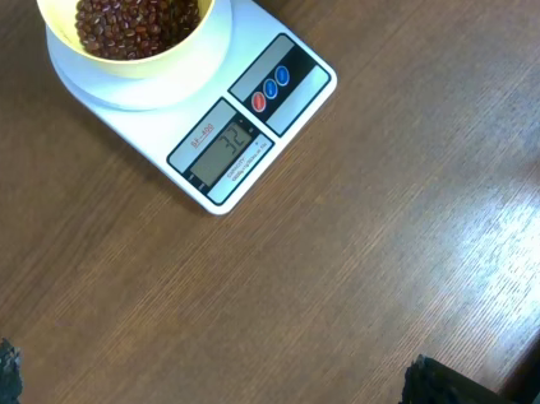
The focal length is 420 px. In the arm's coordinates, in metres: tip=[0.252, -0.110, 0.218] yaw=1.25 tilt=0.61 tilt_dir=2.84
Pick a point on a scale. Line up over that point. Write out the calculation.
Scale: at (211, 116)
Going straight down, the gripper lands at: (221, 318)
Offset right in the picture ~ -0.009 m
Offset up in the picture ~ 0.154 m
Picture right, in the arm's axes = (cos(yaw), sin(yaw)) = (cos(1.25), sin(1.25)) = (0.315, 0.949)
Picture up, in the arm's axes = (-sin(yaw), cos(yaw)) = (-0.949, 0.315)
Move = offset right * picture right + offset up * picture up = -0.009 * (0.315, 0.949) + 0.154 * (-0.949, 0.315) = (-0.149, 0.040) m
Goal = tip + move = (0.252, -0.110) + (-0.149, 0.040) = (0.103, -0.070) m
Length of the move = sqrt((-0.149)**2 + 0.040**2) = 0.154 m
Lined up already (within 0.02 m)? 0.154 >= 0.02, so no
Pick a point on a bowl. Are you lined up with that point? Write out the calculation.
Bowl: at (125, 70)
Going straight down, the gripper lands at: (221, 318)
Offset right in the picture ~ -0.065 m
Offset up in the picture ~ 0.166 m
Picture right, in the arm's axes = (cos(yaw), sin(yaw)) = (cos(1.25), sin(1.25)) = (0.315, 0.949)
Picture up, in the arm's axes = (-sin(yaw), cos(yaw)) = (-0.949, 0.315)
Move = offset right * picture right + offset up * picture up = -0.065 * (0.315, 0.949) + 0.166 * (-0.949, 0.315) = (-0.178, -0.009) m
Goal = tip + move = (0.252, -0.110) + (-0.178, -0.009) = (0.074, -0.119) m
Length of the move = sqrt((-0.178)**2 + (-0.009)**2) = 0.178 m
Lined up (within 0.02 m)? 0.178 >= 0.02, so no
